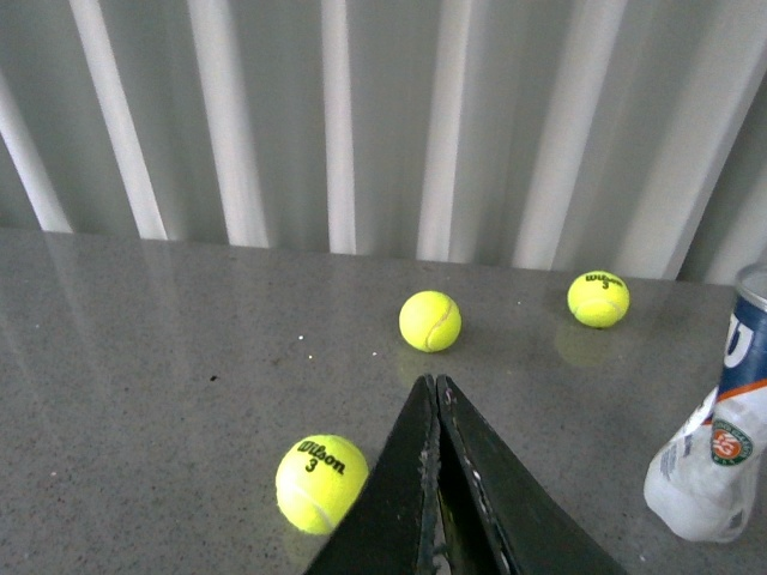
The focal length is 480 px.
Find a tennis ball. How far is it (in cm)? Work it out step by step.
Location: (320, 478)
Endpoints: (290, 521), (345, 440)
Size in pixels = √((345 - 290)² + (521 - 440)²) = 98 px
True size ≈ 6.5 cm
Depth = focal length × true size / size in pixels = 480 × 6.5 / 98 = 31.8 cm
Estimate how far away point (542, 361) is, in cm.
52.7
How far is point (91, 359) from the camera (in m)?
0.494
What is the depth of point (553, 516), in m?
0.064
